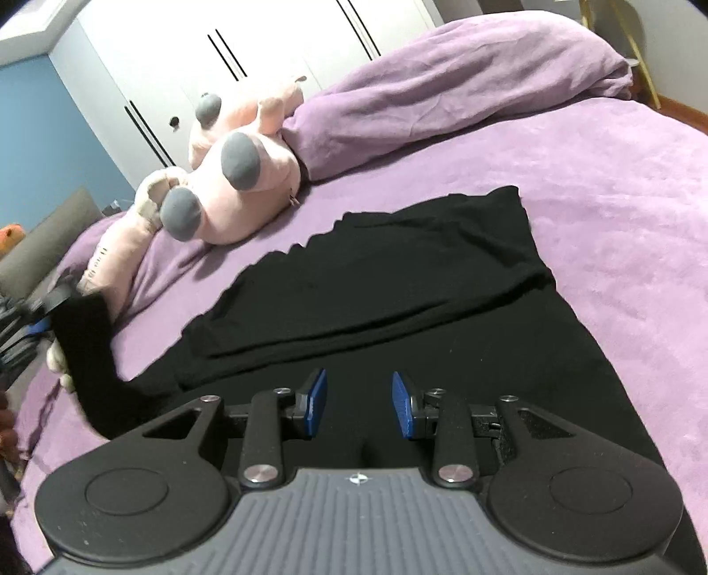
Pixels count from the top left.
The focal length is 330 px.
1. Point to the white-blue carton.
no white-blue carton in this image
2. Quick check: how far is the surface at [439, 293] from the bed located at [620, 199] (cm)? Digits only.
20.1
3. What is the distance between the camera and the black garment located at [376, 274] (cm)? Digits only.
30.4
